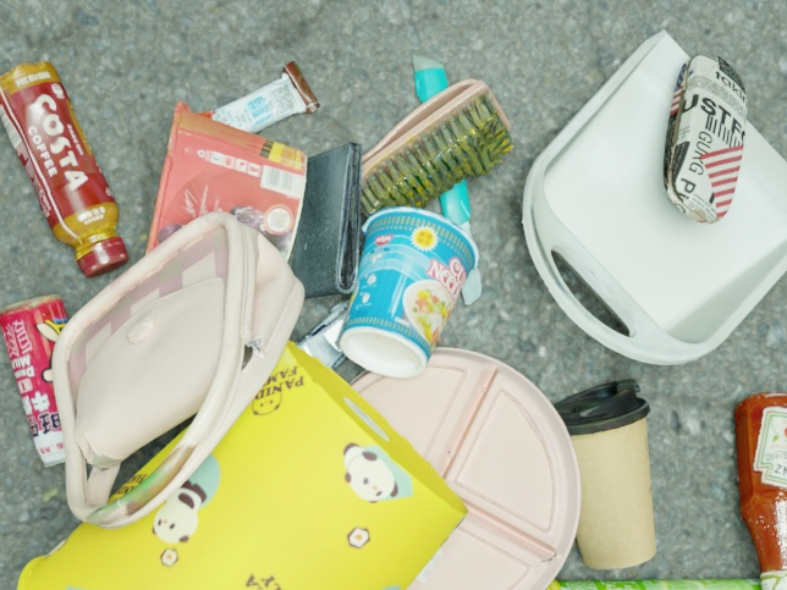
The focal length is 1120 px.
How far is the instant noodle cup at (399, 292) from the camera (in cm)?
88.7
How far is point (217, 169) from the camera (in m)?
0.833
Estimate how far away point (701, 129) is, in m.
0.878
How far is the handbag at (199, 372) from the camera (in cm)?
77.3
